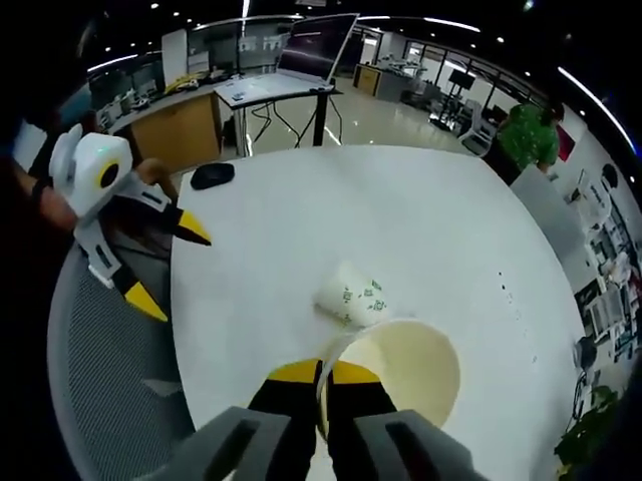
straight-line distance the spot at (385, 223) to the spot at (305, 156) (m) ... 0.26
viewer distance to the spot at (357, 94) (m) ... 3.23
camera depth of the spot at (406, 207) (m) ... 0.41
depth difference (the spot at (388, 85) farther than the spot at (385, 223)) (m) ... 2.53
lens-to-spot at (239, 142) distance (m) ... 1.44
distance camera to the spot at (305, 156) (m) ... 0.46
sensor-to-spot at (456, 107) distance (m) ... 2.61
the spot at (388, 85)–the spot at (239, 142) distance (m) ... 3.38
